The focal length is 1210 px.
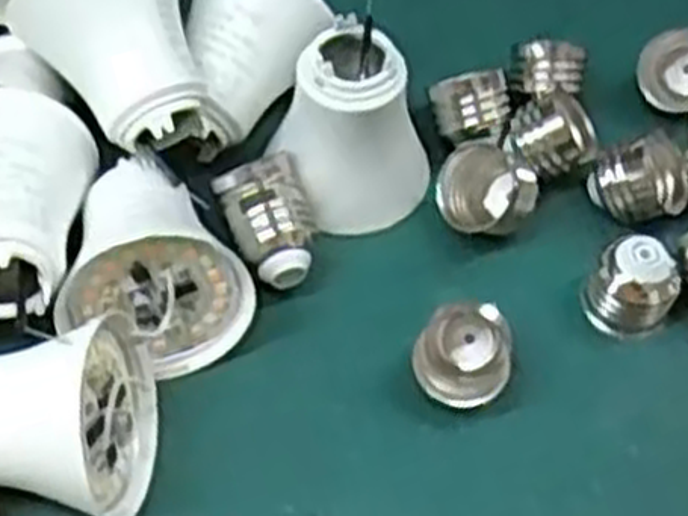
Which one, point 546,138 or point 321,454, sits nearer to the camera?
point 321,454

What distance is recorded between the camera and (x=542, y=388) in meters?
0.350

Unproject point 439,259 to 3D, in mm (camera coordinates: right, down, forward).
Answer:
(29, 0, 372)

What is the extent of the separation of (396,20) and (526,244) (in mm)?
108

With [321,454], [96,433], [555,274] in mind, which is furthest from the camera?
[555,274]

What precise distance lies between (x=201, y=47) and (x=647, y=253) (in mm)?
148

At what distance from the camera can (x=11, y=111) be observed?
0.336 metres

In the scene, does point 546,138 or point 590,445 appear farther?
point 546,138

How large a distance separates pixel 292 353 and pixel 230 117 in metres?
0.076

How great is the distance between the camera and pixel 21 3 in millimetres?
348

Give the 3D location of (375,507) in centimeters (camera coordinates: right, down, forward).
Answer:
(0.9, 6.7, 32.5)

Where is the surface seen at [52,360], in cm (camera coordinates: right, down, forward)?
(-7.1, 2.5, 29.5)

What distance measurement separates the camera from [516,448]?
0.338 meters

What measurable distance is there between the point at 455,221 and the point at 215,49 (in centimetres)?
9.1

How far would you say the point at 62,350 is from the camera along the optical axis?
29.6 cm

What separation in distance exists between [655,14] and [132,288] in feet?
0.737

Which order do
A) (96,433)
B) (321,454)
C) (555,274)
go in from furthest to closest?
(555,274) > (321,454) > (96,433)

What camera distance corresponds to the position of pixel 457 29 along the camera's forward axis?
17.07 inches

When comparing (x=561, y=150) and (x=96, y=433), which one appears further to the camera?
(x=561, y=150)

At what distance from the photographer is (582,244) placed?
0.378 meters

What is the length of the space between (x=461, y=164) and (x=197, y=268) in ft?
0.306

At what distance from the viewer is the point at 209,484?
0.329 metres

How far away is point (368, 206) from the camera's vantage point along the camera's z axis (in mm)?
370
